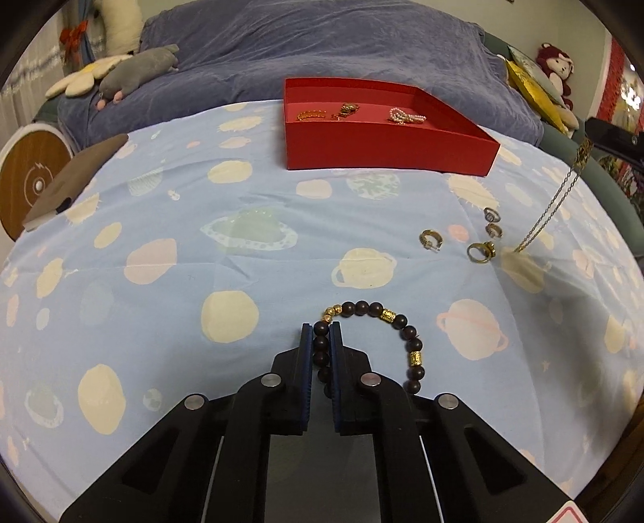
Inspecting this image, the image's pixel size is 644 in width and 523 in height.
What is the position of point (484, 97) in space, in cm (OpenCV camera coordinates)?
(68.4, -73.5, 69.8)

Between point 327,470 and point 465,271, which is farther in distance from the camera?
point 465,271

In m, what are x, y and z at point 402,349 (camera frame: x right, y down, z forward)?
(0.043, 0.043, 0.126)

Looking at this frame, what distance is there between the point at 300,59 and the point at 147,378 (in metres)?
1.041

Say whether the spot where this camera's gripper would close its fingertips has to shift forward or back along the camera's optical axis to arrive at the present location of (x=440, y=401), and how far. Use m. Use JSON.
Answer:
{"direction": "back", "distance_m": 0.067}

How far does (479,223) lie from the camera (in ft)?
0.640

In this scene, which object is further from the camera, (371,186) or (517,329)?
(371,186)

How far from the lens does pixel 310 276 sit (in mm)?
151

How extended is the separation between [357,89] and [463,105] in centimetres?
68.4

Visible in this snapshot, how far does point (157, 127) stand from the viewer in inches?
12.27

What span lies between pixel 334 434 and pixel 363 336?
55 millimetres

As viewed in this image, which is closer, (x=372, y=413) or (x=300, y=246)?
(x=372, y=413)

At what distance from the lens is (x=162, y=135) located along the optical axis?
0.286 metres

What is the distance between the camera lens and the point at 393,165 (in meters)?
0.227

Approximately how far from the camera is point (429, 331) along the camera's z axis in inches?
5.23

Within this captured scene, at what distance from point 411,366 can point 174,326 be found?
0.136 m

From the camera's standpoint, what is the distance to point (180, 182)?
20.7cm

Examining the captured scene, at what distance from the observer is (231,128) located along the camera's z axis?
0.933 feet

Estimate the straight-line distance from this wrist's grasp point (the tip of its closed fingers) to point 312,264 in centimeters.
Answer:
4.7

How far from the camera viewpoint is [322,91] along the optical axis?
34.3 centimetres

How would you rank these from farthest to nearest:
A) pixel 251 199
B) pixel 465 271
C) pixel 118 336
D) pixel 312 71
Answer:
pixel 312 71 > pixel 251 199 > pixel 465 271 > pixel 118 336

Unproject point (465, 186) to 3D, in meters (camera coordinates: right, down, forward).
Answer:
(0.155, -0.092, 0.230)

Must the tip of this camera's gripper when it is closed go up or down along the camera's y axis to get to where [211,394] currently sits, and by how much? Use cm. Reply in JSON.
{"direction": "down", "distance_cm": 2.8}

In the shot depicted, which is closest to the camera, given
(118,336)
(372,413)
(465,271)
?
(372,413)

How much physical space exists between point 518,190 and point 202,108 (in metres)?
0.895

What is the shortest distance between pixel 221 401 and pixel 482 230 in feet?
0.749

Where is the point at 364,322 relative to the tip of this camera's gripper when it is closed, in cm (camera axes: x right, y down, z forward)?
(2.3, -0.6, 0.5)
